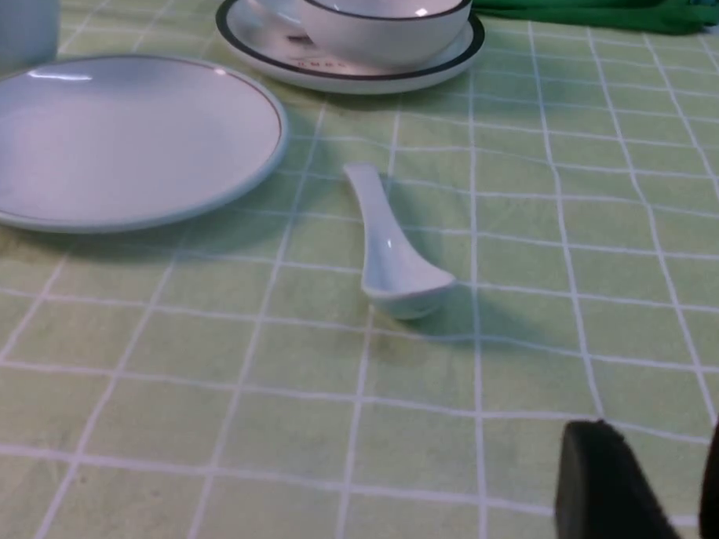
> what is distance of the spot at (670, 34) to the camera
No need to be exact. Reply in plain English.
Approximately 593 millimeters.
> Quick one: depth of the spot at (483, 451)? No need to be exact. Reply in plain English.
Close to 267 millimeters.
> Where along the depth axis is the spot at (108, 261), counting from the camera? No need to be exact. Reply in plain English.
It's about 342 millimeters away.
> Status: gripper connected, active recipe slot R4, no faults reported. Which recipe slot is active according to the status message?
The active recipe slot is R4.
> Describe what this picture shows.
A white spoon lies on a green surface with a grid of pale lines, near white dishes, with dark gripper parts at the lower right.
> Estimate the camera's range to the spoon @ (389, 249). No need to be exact. Reply in plain English.
About 351 millimeters.
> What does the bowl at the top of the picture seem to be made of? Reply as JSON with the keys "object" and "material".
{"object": "bowl", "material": "ceramic"}
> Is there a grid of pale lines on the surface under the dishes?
Yes, there is.
